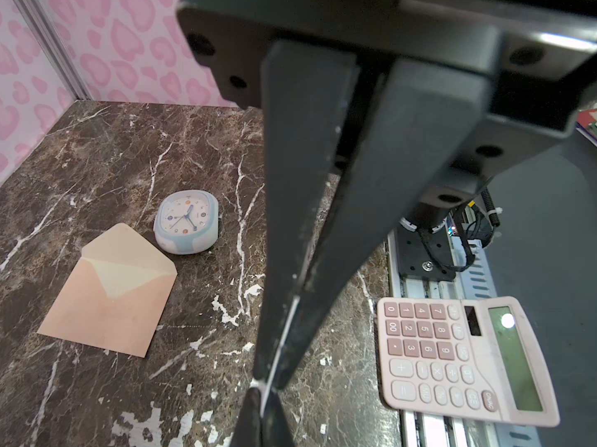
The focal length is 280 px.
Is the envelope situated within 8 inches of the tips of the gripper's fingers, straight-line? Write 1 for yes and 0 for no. 0
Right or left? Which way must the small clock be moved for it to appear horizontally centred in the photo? right
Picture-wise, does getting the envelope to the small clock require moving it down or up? up
